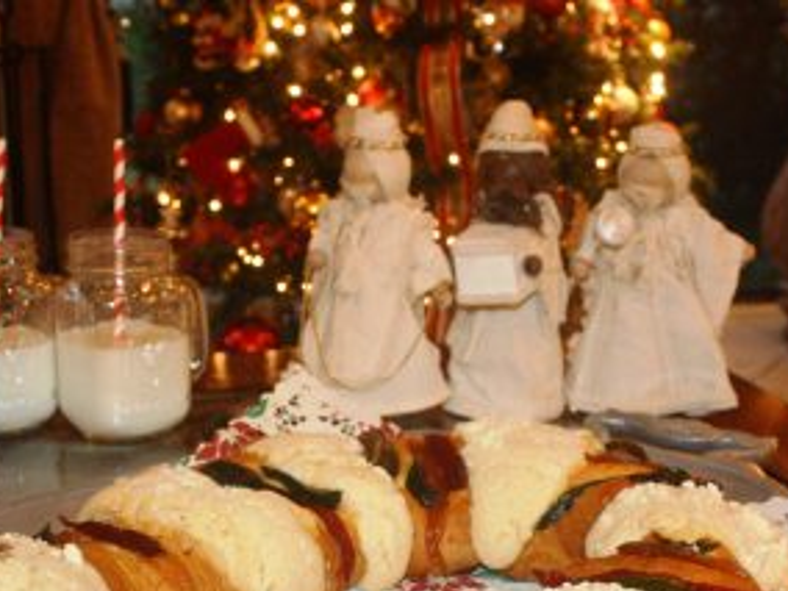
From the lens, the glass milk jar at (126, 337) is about 1.3 meters away.
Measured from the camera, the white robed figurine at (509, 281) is 1.3 meters away.
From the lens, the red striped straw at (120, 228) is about 1.3 meters away.
